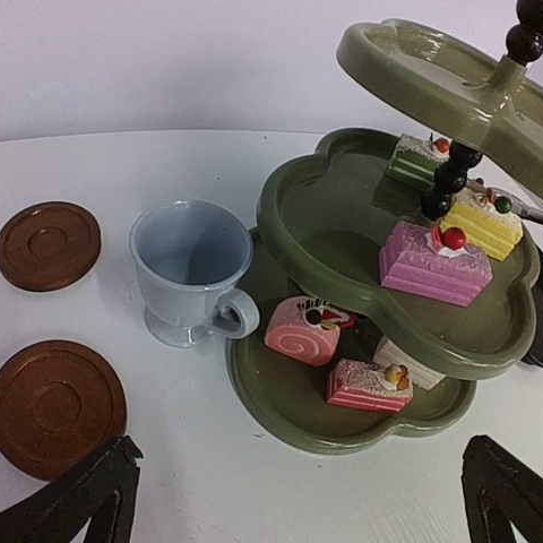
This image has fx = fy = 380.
Which way should the yellow cake slide to get closer to the centre of the photo, right or left?
[A] left
[B] right
A
Turning the picture 90 degrees clockwise into portrait, which half would hold the yellow cake, the top or bottom?
[A] bottom
[B] top
A
Say someone nudges the coaster at <55, 406> straight away from the middle of the picture. Would it slide right or left?
[A] right
[B] left
B
Should a planner that only sees the right half of the picture be able to grasp the coaster at <55, 406>?
[A] no
[B] yes
A
